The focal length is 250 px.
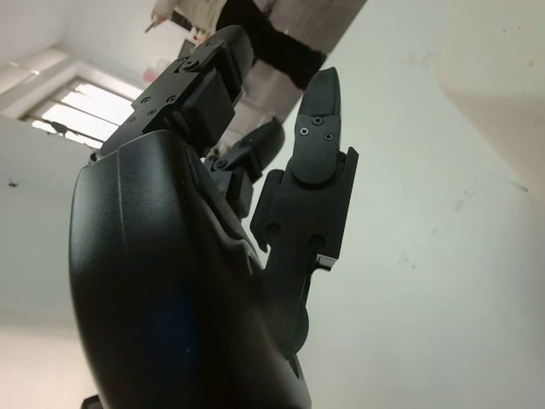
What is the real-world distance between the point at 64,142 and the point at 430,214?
86.28 inches

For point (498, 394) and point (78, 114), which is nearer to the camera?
point (498, 394)

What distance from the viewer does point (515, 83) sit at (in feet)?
0.259

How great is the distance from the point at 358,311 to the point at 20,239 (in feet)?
5.551

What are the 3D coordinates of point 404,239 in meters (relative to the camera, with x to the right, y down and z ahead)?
(0.144, 0.042, 0.261)

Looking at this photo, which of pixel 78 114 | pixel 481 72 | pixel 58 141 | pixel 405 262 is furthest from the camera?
pixel 78 114

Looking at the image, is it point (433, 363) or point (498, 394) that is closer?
point (498, 394)

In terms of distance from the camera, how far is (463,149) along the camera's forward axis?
0.771 ft

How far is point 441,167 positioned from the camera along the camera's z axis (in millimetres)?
248

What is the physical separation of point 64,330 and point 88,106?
7.165 feet

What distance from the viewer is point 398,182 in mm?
285

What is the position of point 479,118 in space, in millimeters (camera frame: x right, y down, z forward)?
(89, -33, 104)

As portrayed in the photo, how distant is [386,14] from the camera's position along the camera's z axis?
0.374 metres

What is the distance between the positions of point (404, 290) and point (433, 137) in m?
0.160

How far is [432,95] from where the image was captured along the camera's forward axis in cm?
27.6

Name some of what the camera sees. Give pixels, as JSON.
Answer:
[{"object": "window", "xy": [81, 115]}]

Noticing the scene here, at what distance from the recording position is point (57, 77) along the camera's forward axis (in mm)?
2394

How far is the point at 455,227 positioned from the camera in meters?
0.225
